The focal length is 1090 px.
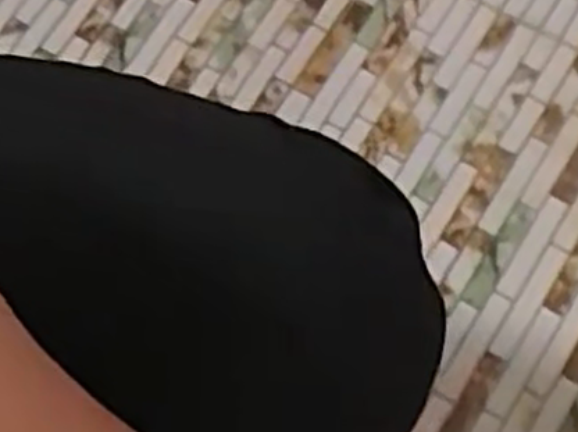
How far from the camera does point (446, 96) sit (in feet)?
2.442

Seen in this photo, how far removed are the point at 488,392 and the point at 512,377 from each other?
1.8cm

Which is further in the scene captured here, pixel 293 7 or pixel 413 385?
pixel 293 7

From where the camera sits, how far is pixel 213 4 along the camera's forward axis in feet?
2.580

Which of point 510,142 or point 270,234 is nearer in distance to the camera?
point 270,234

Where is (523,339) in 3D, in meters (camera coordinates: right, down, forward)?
(0.148, 0.078, 0.682)

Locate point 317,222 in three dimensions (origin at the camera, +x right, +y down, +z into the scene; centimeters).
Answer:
(1.0, 0.2, 38.6)

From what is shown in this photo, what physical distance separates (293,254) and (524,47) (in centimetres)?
41.7

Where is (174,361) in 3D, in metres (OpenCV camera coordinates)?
(-0.042, 0.054, 0.404)

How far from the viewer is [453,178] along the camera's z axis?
28.48 inches

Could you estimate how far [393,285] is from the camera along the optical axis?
1.290ft

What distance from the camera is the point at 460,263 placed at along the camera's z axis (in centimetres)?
70.2

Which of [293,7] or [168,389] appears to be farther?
[293,7]

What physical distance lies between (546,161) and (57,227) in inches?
16.29

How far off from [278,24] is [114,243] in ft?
1.350

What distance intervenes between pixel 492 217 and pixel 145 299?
0.363 meters

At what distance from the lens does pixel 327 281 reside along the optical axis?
394 millimetres

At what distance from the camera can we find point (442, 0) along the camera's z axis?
77.1cm

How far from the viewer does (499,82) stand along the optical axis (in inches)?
29.21

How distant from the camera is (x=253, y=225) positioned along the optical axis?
39.0 centimetres
